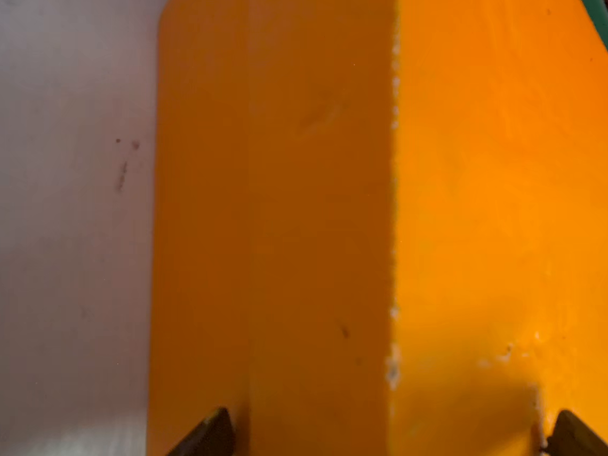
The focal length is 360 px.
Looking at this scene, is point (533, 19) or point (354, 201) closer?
point (354, 201)

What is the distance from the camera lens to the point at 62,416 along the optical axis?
0.424 feet

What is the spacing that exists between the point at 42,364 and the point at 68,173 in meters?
0.054

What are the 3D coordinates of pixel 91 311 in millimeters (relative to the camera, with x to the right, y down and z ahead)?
(-65, 25, 133)

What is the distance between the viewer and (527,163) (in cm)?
8.3

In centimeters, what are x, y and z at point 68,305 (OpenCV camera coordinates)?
(-7.0, 2.2, 13.0)

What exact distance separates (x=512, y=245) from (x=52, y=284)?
0.438ft

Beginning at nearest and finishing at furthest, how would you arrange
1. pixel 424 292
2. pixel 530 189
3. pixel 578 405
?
pixel 424 292 < pixel 530 189 < pixel 578 405

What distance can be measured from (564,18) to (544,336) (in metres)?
0.095

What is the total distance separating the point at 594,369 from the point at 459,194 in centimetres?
11.7

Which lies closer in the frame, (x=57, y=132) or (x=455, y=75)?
(x=455, y=75)

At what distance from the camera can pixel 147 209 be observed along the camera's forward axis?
143 millimetres

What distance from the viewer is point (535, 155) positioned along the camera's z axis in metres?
0.086

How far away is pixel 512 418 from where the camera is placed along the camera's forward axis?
8.2 cm

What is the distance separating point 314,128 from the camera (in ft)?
0.226

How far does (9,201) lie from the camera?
12.3 cm

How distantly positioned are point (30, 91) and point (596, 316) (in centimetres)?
20.7

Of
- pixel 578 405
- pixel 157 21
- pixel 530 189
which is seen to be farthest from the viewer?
pixel 157 21

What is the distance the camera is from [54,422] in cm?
12.8

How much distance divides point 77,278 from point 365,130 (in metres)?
0.111

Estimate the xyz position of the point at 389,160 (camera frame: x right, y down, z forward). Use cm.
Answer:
(1.4, -1.0, 5.6)

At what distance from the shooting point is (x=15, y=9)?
0.124m

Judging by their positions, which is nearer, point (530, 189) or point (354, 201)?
point (354, 201)
